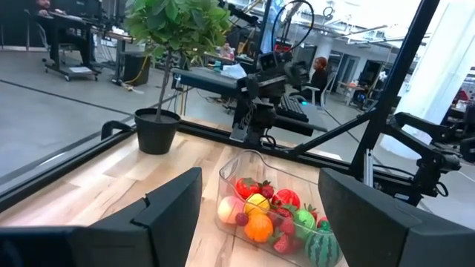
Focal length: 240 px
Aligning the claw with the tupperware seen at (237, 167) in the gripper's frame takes 0.016 m to the left and 0.196 m down.
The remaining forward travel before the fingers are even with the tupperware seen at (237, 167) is 0.390 m.
